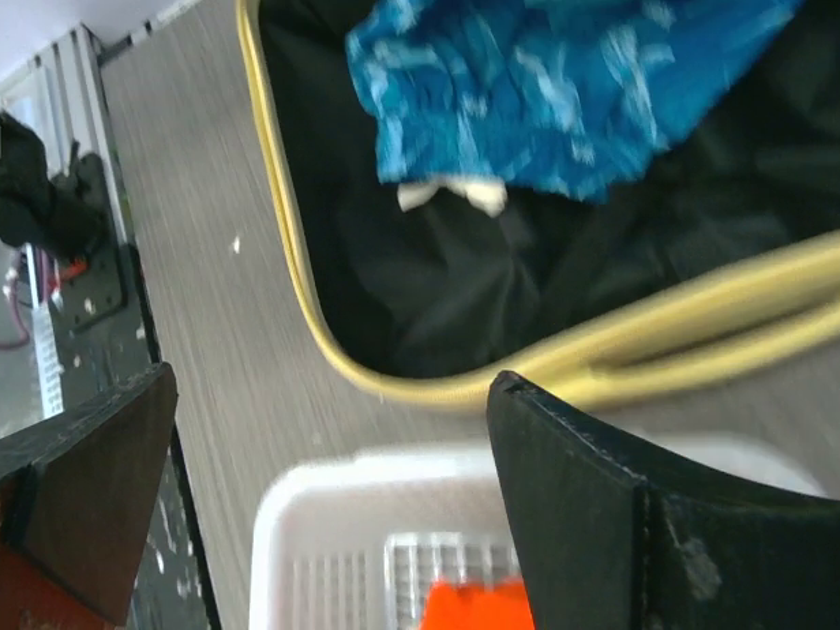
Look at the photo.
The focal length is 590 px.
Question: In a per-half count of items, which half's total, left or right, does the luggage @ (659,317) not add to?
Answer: left

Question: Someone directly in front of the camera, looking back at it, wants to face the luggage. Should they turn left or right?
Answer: left

